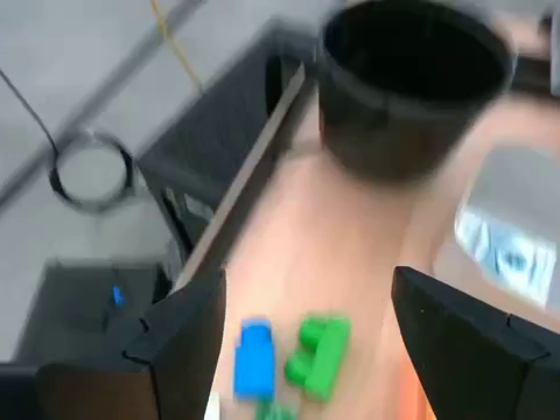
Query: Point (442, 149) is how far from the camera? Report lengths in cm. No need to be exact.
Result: That's 35cm.
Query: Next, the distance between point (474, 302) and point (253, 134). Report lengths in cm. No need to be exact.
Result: approx 79cm
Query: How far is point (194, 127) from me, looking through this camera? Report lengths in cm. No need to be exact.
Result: Its depth is about 85cm.
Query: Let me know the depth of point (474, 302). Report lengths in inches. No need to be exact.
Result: Maybe 3in.
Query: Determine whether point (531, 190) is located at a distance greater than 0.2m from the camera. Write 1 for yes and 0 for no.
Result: 1
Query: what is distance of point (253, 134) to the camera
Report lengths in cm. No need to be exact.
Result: Approximately 84cm.
